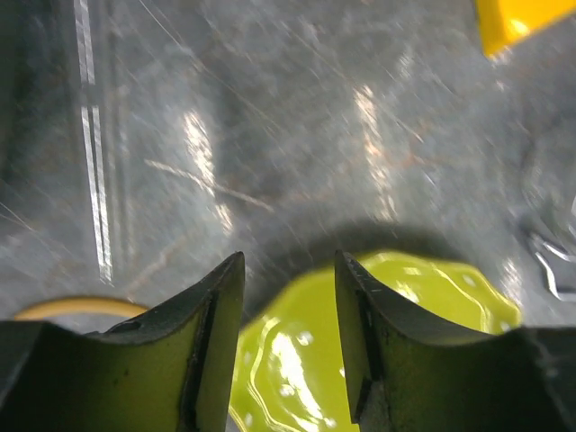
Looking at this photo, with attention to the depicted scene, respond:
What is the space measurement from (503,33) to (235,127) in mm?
131

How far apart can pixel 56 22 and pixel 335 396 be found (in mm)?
266

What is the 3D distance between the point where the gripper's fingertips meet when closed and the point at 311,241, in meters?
0.059

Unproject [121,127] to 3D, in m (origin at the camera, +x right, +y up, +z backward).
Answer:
(-0.084, 0.044, -0.171)

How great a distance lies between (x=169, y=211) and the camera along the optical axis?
0.190 metres

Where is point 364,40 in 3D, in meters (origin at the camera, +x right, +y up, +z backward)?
(0.034, 0.084, -0.166)

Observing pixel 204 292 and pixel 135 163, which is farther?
pixel 135 163

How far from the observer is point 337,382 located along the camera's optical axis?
0.793ft

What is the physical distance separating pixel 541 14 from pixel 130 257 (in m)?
0.236

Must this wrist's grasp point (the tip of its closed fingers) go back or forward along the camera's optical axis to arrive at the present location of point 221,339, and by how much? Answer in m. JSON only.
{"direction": "back", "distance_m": 0.053}

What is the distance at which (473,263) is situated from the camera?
0.224 m

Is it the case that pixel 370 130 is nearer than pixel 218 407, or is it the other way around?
pixel 218 407

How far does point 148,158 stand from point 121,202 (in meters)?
0.029

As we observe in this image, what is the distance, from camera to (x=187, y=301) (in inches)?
3.60

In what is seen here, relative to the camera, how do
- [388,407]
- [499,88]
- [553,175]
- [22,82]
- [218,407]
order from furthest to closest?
1. [553,175]
2. [499,88]
3. [22,82]
4. [218,407]
5. [388,407]

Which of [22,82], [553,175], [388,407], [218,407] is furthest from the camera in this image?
[553,175]

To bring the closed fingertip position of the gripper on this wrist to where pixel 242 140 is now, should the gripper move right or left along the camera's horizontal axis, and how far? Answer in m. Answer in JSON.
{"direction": "left", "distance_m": 0.024}

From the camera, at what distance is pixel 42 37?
15.3cm

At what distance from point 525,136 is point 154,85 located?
0.197m

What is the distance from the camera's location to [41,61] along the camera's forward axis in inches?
6.16

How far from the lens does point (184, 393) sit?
6.4 cm

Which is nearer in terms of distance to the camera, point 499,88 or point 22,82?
point 22,82

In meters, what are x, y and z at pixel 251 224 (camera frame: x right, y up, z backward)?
(-0.023, -0.004, -0.198)

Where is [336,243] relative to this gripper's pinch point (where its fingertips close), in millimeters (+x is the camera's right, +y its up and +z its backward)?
(27, 3, -59)

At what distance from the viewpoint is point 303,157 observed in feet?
0.610

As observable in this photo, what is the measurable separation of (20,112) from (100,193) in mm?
49

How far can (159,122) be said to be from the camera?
0.172m
